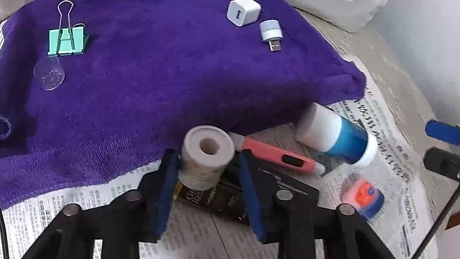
Keeping the green binder clip where it is, which way must the white tape roll be moved to reach it, right or left?
A. left
B. right
A. left
To be placed on the green binder clip, does the white tape roll have to go down or up in the frame?
A. down
B. up
B. up
Would the white tape roll turn out narrow enough for fingers spreading to 4.8 cm?
A. No
B. Yes
B. Yes
